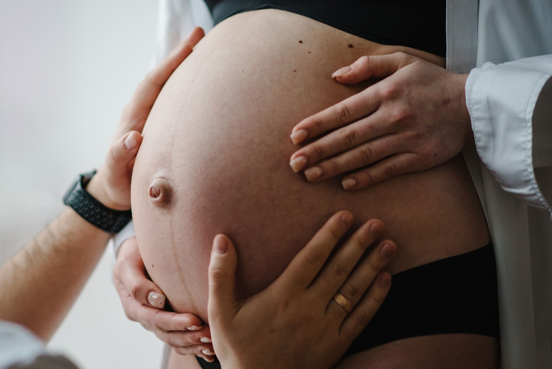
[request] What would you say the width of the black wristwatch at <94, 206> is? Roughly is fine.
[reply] 5 centimetres.
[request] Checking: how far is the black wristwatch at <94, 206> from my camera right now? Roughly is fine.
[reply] 38 centimetres.
